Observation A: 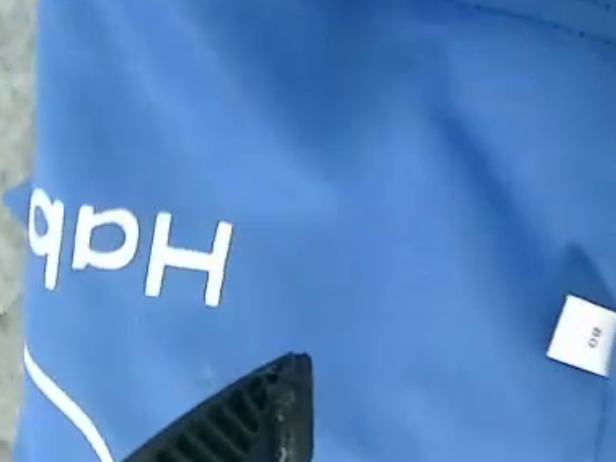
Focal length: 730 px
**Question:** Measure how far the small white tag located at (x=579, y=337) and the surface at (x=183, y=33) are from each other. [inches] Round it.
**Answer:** 5 inches

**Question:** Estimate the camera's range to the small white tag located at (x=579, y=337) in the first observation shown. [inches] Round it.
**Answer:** 7 inches

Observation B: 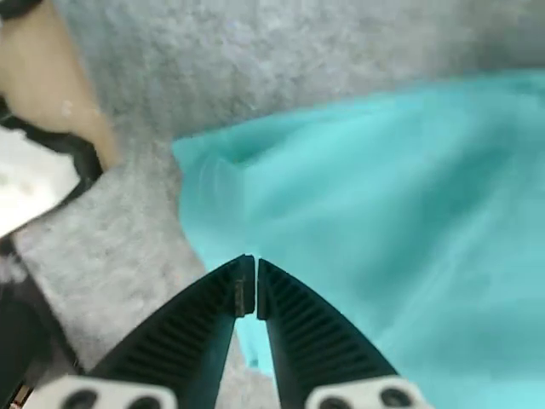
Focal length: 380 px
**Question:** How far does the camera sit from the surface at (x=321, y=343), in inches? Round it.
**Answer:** 4 inches

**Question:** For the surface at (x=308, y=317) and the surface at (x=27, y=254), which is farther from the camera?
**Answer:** The surface at (x=27, y=254)

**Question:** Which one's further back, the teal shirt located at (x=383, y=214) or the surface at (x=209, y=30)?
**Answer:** The teal shirt located at (x=383, y=214)

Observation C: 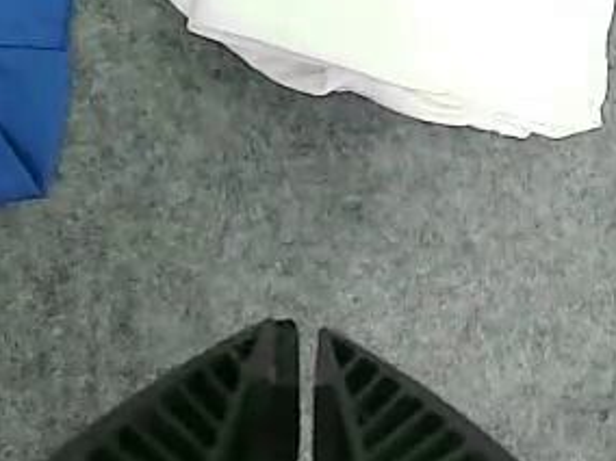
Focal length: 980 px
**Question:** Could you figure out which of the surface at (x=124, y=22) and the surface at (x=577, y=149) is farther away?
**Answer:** The surface at (x=577, y=149)

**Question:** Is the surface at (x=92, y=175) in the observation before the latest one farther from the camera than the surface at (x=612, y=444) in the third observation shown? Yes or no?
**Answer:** No

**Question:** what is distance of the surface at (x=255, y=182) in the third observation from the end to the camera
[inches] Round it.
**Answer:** 7 inches

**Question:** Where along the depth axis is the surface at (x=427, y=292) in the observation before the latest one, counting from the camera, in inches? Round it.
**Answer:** 6 inches

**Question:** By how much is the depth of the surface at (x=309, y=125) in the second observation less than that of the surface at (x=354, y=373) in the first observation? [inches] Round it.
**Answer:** 3 inches

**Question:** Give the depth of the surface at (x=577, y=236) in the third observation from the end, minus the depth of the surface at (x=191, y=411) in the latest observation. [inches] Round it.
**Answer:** 2 inches

